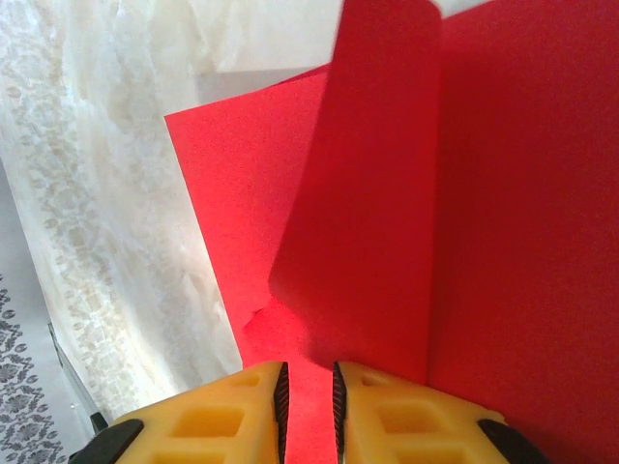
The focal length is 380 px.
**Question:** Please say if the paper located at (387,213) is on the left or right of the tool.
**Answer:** I'd say right.

